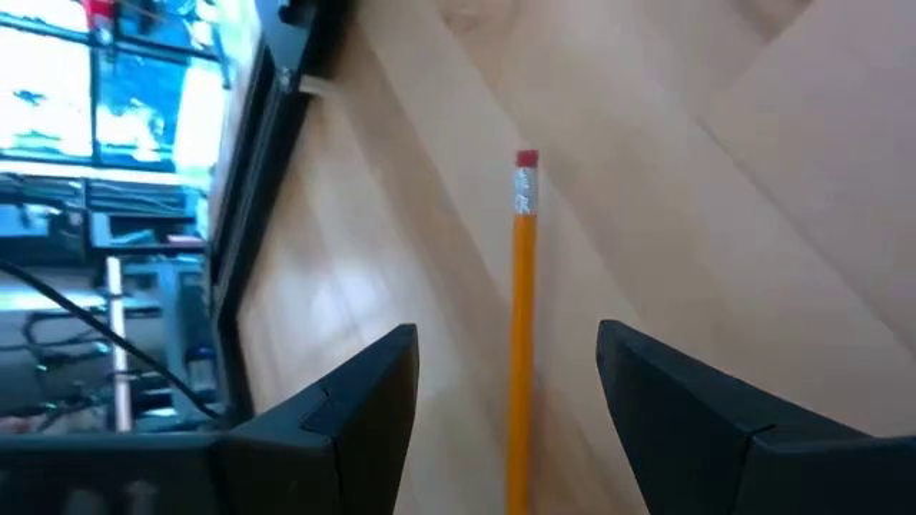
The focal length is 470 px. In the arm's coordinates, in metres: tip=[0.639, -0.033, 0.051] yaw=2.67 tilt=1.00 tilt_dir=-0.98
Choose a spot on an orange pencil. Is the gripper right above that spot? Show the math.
Orange pencil: pixel (525, 159)
Spot straight below the gripper: (610, 334)
Error right in the image ≈ -0.025 m
Error up in the image ≈ 0.057 m
Image right, in the arm's axes = (cos(yaw), sin(yaw)) = (cos(2.67), sin(2.67)) = (-0.891, 0.454)
Image up, in the arm's axes = (-sin(yaw), cos(yaw)) = (-0.454, -0.891)
Move = error right · image right + error up · image up = -0.025 · (-0.891, 0.454) + 0.057 · (-0.454, -0.891) = (-0.004, -0.062) m
New position = tip + move = (0.639, -0.033) + (-0.004, -0.062) = (0.635, -0.095) m
Length of the move = √((-0.004)² + (-0.062)²) = 0.062 m
Lined up (within 0.02 m)? 0.062 ≥ 0.02, so no
